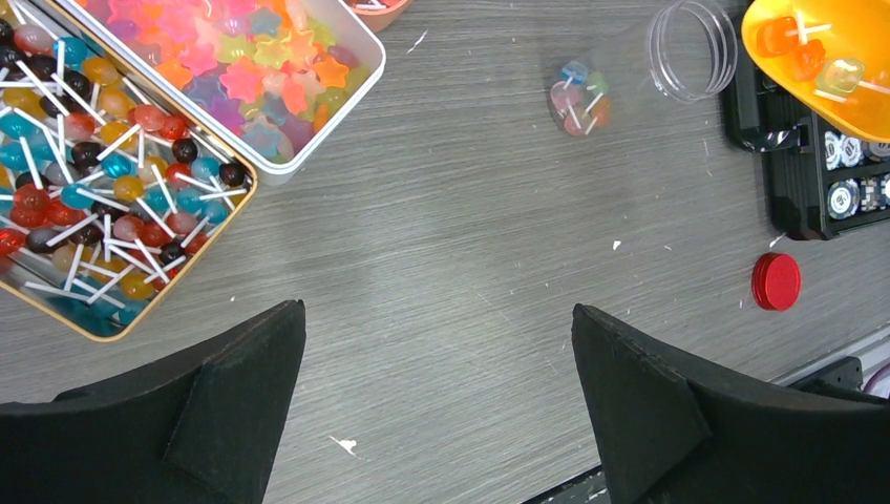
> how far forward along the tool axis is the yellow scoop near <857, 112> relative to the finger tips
Approx. 14.8 centimetres.
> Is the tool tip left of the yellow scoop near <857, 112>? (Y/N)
Y.
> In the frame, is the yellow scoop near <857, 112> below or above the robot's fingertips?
Above.
